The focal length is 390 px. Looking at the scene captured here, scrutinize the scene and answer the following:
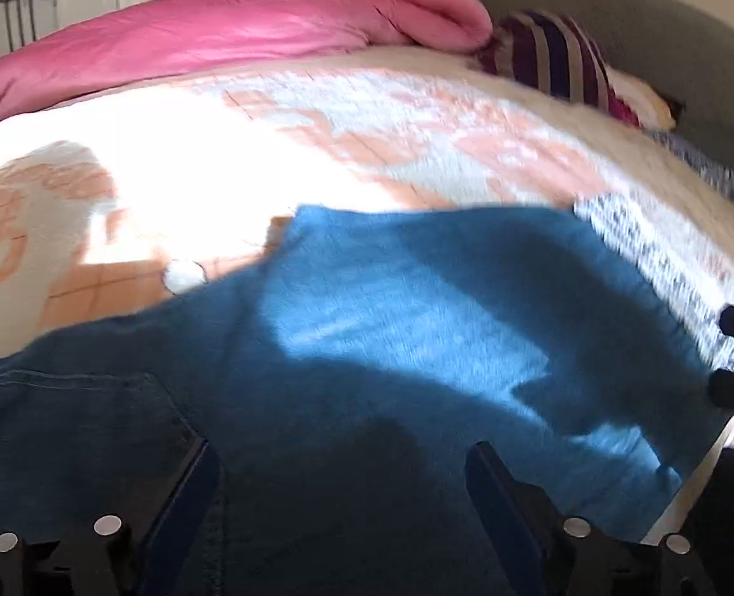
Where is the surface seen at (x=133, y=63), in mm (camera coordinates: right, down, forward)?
(-428, -469, 550)

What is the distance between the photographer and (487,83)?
0.781m

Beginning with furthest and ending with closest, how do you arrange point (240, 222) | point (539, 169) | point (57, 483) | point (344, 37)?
1. point (344, 37)
2. point (539, 169)
3. point (240, 222)
4. point (57, 483)

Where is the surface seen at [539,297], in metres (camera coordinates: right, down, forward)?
(0.098, -0.003, 0.208)

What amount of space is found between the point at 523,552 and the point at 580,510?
86mm

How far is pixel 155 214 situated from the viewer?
237 millimetres

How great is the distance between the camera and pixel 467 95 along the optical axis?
0.584m

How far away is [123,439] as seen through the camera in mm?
115

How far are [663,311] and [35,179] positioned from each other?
553 millimetres

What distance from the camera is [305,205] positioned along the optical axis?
23.7 cm

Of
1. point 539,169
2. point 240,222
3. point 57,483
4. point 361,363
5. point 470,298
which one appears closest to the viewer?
point 57,483

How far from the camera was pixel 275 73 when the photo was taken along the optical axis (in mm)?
571

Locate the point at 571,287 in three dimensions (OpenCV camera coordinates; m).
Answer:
(0.126, -0.010, 0.219)

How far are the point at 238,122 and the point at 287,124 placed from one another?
0.053 m

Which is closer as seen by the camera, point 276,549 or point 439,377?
point 276,549

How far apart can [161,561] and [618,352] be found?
0.227 m

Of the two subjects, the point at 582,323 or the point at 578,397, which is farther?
the point at 582,323

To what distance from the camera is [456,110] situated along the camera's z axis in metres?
0.490

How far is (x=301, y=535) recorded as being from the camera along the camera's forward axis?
0.107 meters

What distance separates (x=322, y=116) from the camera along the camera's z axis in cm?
40.1

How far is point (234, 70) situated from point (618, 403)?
72.3 cm

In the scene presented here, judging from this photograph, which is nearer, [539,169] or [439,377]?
[439,377]

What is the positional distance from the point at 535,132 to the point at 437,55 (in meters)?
0.756
